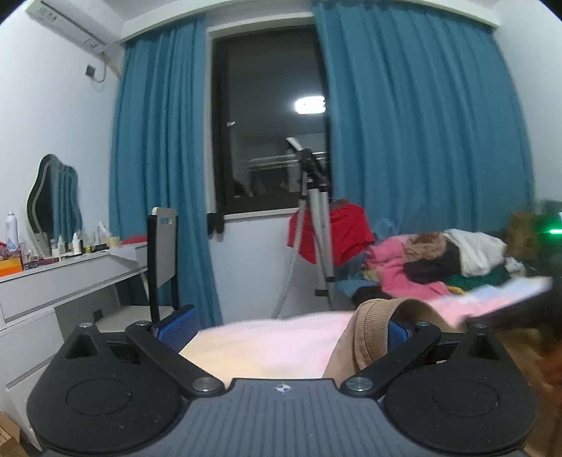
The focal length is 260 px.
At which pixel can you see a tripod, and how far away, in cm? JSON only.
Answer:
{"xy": [316, 225], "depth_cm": 96.8}

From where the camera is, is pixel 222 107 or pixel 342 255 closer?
pixel 342 255

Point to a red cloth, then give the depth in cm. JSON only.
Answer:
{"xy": [334, 232], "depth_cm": 115.1}

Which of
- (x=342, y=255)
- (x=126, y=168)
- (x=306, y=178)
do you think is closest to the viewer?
(x=306, y=178)

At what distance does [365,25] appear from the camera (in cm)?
125.5

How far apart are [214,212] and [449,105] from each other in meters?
1.66

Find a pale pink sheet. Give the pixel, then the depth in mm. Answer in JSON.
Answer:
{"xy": [281, 338], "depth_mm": 352}

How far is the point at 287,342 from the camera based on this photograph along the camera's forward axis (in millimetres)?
341

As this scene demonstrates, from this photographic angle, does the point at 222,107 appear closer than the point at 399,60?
No

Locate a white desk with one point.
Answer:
(53,278)

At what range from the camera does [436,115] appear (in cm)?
130.0

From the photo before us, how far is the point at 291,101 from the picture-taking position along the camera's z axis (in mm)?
1593

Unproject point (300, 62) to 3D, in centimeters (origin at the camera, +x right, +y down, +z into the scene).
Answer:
(11.3, -129.9, 154.6)

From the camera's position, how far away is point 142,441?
1.49 inches

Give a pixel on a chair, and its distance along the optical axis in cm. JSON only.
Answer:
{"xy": [163, 253], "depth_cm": 110.6}

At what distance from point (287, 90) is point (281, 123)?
0.858ft

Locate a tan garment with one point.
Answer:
(369, 327)

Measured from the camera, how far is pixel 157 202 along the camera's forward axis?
149.6 centimetres

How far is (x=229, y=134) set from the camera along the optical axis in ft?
5.44

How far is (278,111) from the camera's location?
5.288 ft

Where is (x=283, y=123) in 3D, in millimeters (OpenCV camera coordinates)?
(-6, -809, 1615)

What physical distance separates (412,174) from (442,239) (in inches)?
20.77

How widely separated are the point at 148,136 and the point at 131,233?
0.64 m
